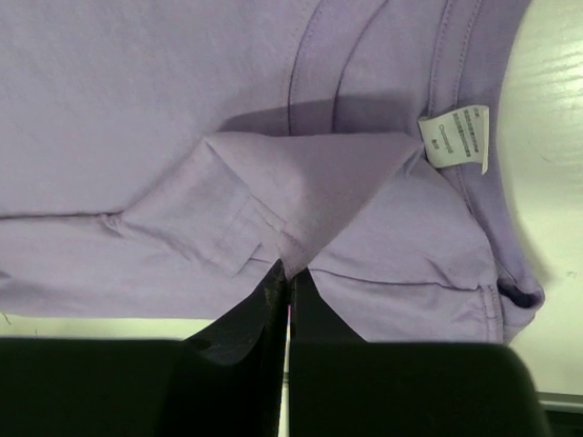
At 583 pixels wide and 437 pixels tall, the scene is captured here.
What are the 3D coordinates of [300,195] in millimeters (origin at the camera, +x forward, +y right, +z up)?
(154, 4, 9)

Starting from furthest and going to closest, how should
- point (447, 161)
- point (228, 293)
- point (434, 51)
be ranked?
point (228, 293) → point (447, 161) → point (434, 51)

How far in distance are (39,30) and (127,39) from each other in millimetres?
47

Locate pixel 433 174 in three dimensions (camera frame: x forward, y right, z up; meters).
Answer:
(0.181, 0.063, 0.020)

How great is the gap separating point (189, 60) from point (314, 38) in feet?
0.194

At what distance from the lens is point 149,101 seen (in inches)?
8.12

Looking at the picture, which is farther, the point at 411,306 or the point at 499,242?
the point at 411,306

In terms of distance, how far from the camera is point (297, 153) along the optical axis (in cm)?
16.2

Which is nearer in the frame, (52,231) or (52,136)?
(52,136)

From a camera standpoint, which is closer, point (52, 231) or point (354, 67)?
point (354, 67)

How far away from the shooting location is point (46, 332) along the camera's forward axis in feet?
1.497

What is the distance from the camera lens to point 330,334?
0.081 meters

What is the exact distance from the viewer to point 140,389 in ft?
0.105

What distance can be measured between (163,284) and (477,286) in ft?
0.705

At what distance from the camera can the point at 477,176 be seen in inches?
7.00

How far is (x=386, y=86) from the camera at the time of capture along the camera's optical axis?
0.165 m

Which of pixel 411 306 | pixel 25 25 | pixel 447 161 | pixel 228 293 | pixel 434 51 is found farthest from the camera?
pixel 228 293

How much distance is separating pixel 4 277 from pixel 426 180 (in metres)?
0.387

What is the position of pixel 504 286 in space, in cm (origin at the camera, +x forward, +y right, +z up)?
(21.4, 11.3, -3.6)

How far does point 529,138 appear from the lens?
0.163 m

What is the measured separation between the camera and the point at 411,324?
250 millimetres

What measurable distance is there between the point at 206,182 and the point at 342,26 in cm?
10.6
